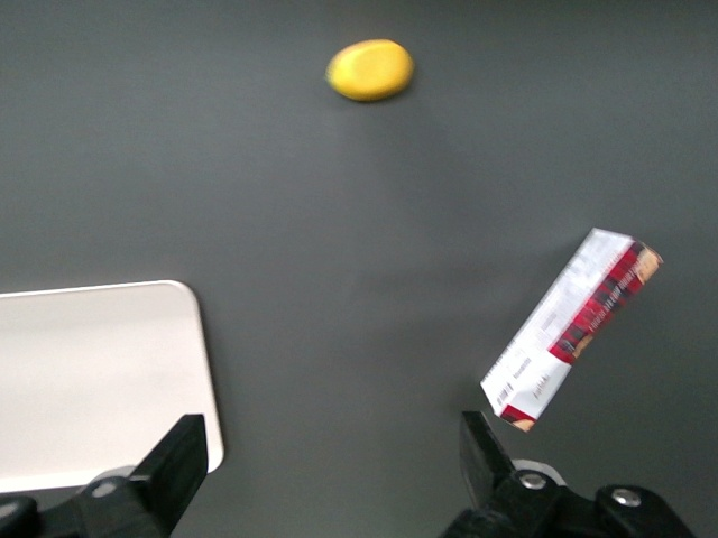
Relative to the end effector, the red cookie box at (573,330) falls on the right.
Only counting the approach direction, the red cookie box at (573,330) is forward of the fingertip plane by 0.26 m.
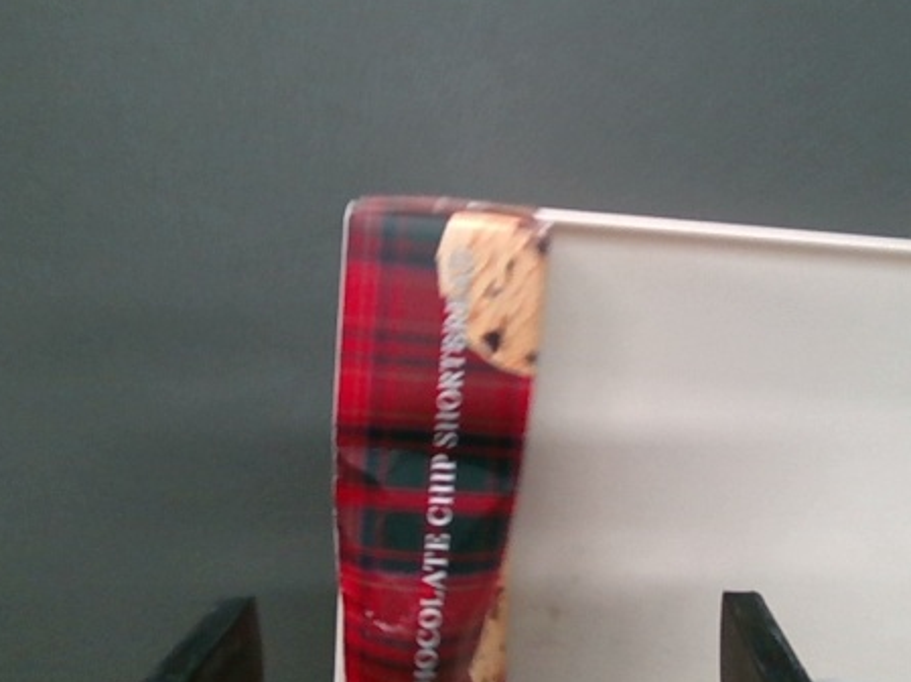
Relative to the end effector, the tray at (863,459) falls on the right.
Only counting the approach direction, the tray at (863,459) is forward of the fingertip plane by 0.09 m.
